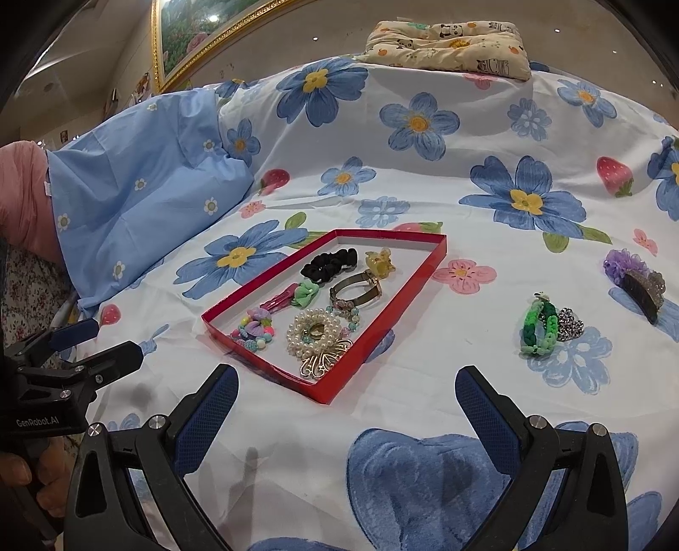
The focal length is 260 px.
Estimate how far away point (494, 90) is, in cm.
38.5
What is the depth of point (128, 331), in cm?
31.9
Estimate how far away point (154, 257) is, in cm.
53.0
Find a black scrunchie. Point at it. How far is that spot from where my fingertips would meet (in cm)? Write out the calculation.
Where the fingertips would meet: at (347, 362), depth ≈ 12.9 cm
Black scrunchie: at (324, 266), depth ≈ 36.2 cm
Ahead = object depth − fingertip depth = 36.2 − 12.9 = 23.3 cm
Right of the fingertips ≈ -3.0 cm
Down from the fingertips ≈ -7.0 cm
Distance = √(ahead² + right² + down²) = √(23.3² + (-3.0)² + (-7.0)²) = 24.5 cm
